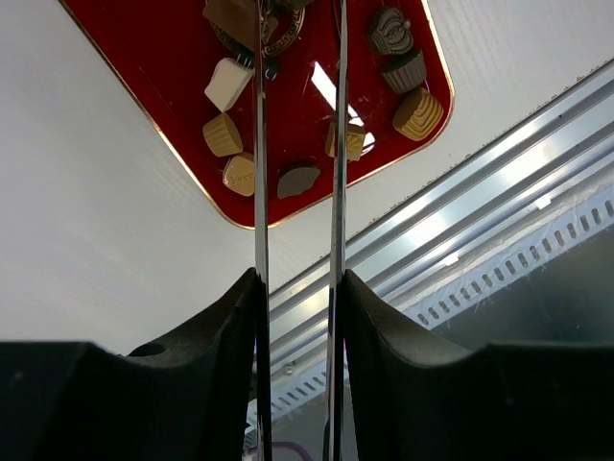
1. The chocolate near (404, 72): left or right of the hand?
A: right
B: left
A
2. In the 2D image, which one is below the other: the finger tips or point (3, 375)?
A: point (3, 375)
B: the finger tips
A
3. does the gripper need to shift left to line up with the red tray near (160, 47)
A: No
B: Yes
B
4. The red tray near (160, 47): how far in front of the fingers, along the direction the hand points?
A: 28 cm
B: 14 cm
B
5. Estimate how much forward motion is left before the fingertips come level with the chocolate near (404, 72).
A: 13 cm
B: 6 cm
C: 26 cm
A
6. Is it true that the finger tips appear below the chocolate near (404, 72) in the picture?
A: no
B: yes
B
